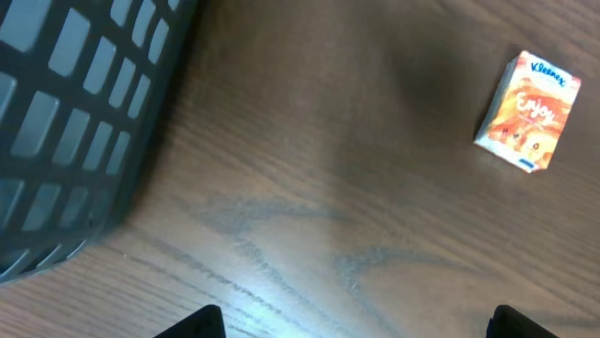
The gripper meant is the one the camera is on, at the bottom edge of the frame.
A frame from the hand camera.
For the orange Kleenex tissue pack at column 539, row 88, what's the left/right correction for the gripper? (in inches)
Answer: right: 5.2
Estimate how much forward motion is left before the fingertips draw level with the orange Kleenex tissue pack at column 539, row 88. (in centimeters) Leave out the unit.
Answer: 19.1
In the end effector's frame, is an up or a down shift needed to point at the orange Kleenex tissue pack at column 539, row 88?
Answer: up
